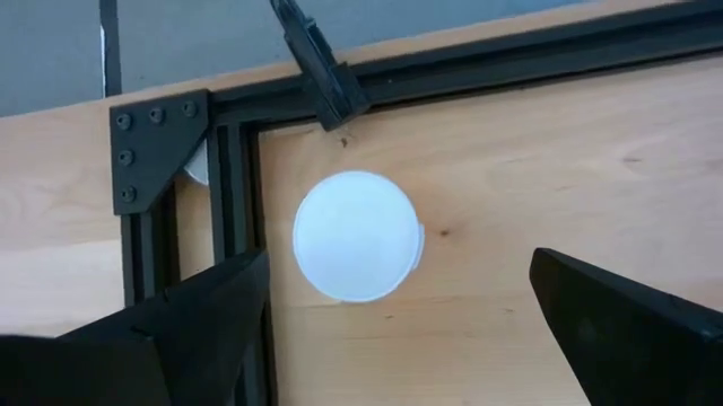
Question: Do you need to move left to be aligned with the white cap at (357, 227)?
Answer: yes

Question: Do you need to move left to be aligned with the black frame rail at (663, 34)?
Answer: no

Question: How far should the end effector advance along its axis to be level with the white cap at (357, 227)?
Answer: 1.9 cm

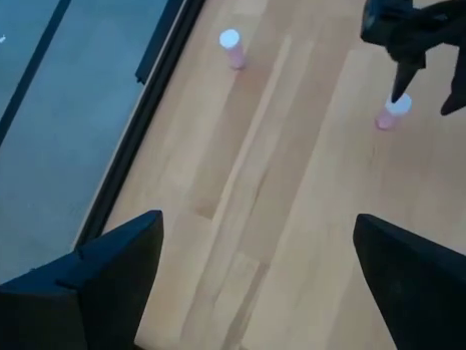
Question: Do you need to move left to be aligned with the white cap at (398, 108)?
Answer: no

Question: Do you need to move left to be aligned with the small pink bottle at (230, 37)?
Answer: yes

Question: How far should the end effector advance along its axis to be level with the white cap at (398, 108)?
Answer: 27.2 cm

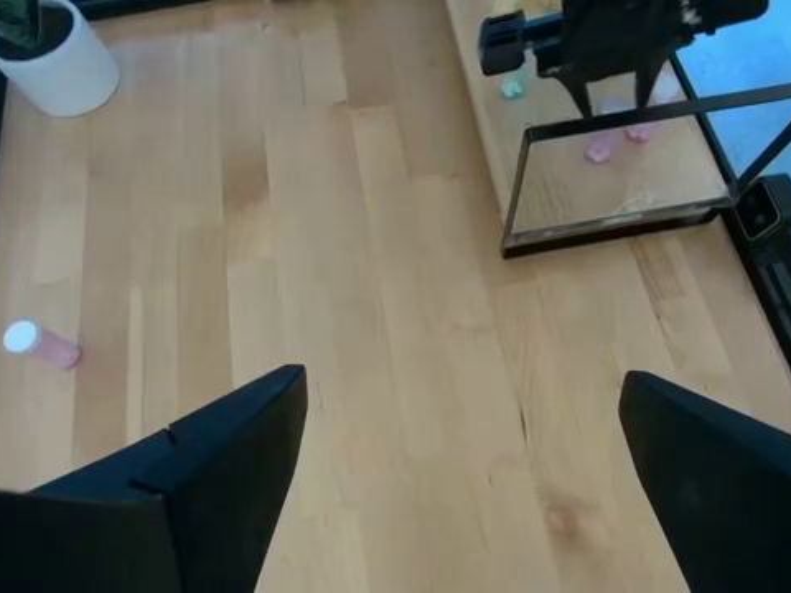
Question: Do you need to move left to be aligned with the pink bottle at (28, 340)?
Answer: yes

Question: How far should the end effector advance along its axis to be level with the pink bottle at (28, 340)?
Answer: 29.0 cm

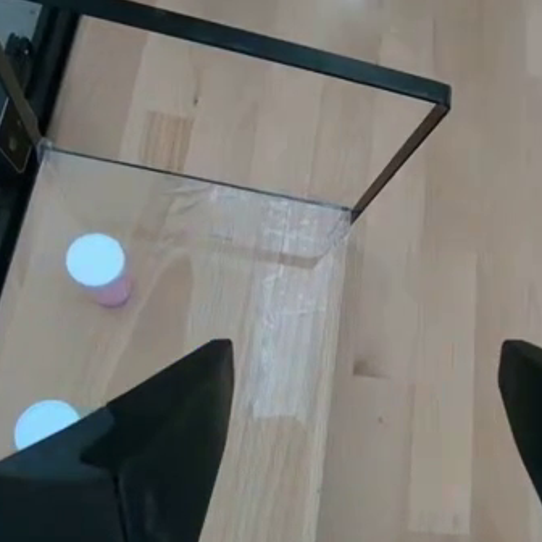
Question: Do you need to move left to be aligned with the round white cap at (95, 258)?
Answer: yes

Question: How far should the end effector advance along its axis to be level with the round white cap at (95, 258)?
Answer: 14.0 cm

